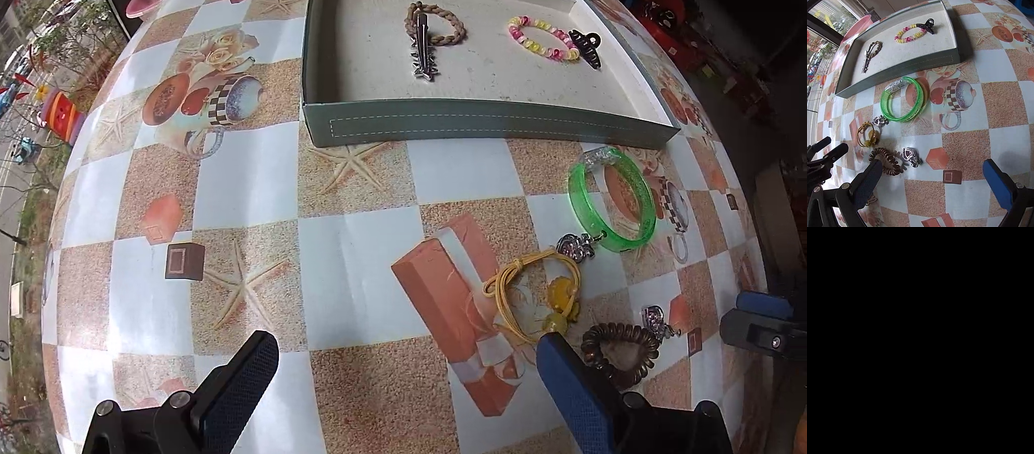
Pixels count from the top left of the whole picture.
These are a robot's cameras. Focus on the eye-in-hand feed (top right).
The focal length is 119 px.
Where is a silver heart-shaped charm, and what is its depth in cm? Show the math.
Position in the image: (909, 155)
Edges: (903, 148), (919, 164)
Size in the image = √((919 − 903)² + (164 − 148)²) = 23 px
Actual size ≈ 3.3 cm
Depth = focal length × actual size ÷ size in the image = 119 × 3.3 ÷ 23 = 17.1 cm
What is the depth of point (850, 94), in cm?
22.9
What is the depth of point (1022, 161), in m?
0.121
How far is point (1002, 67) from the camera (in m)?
0.143
